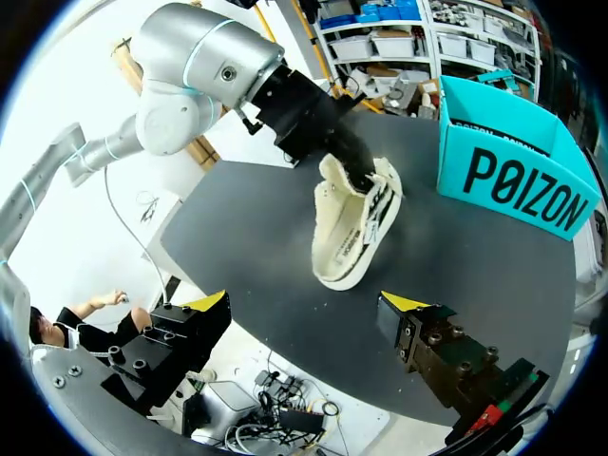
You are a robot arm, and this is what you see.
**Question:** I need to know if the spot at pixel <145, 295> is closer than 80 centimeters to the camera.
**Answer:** No.

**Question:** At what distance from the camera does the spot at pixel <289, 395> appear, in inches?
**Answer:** 26.9 inches.

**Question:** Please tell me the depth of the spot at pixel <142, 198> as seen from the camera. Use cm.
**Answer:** 112.0 centimeters.

